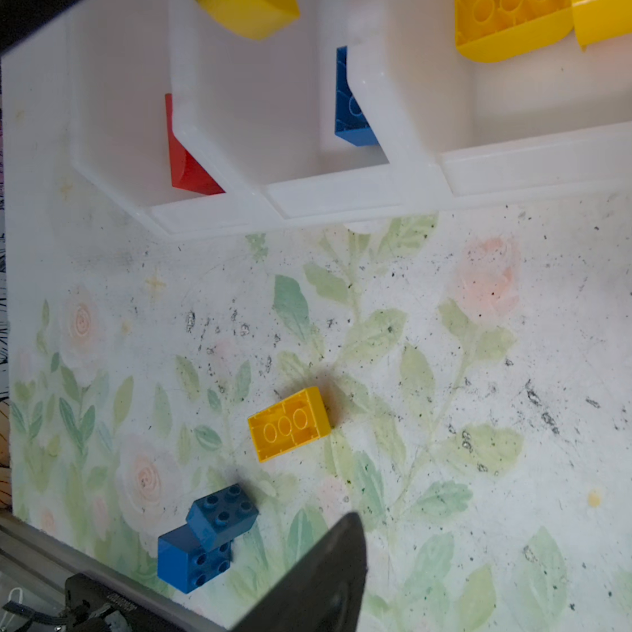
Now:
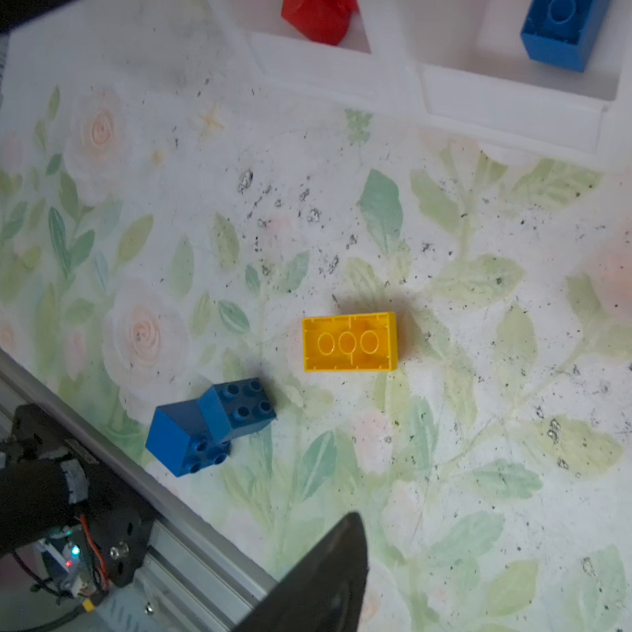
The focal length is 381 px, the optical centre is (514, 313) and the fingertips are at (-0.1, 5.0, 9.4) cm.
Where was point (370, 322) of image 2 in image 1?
[296, 401]
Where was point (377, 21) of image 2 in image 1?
[214, 167]
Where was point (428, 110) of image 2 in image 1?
[285, 217]
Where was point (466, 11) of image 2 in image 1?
[300, 129]
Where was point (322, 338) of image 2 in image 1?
[266, 429]
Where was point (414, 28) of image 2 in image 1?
[247, 161]
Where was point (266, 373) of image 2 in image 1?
[243, 476]
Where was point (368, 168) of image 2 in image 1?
[273, 275]
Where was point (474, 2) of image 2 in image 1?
[305, 121]
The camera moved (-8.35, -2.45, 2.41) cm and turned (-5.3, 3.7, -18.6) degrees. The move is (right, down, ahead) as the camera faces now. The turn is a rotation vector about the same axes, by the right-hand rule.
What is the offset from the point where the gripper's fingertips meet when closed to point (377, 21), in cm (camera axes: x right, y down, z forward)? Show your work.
Match in image 1: (214, 167)
Lens distortion: small
Without the rotation = (214, 167) rotated by (5.3, -3.7, 18.6) degrees = (231, 12)
Disparity in x = 231 - 377 = -146 px
Pixels from centre = 231 - 514 = -283 px
Depth = (focal length * move right - pixels from centre * move ahead) / disparity = (381 * (-8.35) - (-283) * 2.41) / (-146) = (-3181.35 - (-682.03)) / (-146) = -2499.32 / (-146) = 17.1 cm
Right of the camera ~ -6.2 cm
Down from the camera ~ -12.3 cm
From the fingertips = (right, down, depth) - fingertips = (-6.2, -12.3, 17.1) - (-0.1, 5.0, 9.4) = (-6.1, -17.3, 7.7) cm
Between the fingers? no
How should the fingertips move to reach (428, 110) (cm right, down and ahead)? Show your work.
Match in image 1: (285, 217)
Lens distortion: small
Without the rotation = (285, 217) rotated by (5.3, -3.7, 18.6) degrees = (294, 96)
Disparity in x = 294 - 428 = -134 px
Pixels from centre = 294 - 514 = -220 px
Depth = (focal length * move right - pixels from centre * move ahead) / disparity = (381 * (-8.35) - (-220) * 2.41) / (-134) = (-3181.35 - (-530.2)) / (-134) = -2651.15 / (-134) = 19.8 cm
Right of the camera ~ -4.5 cm
Down from the camera ~ -9.9 cm
From the fingertips = (right, down, depth) - fingertips = (-4.5, -9.9, 19.8) - (-0.1, 5.0, 9.4) = (-4.4, -14.9, 10.4) cm
Between the fingers? no
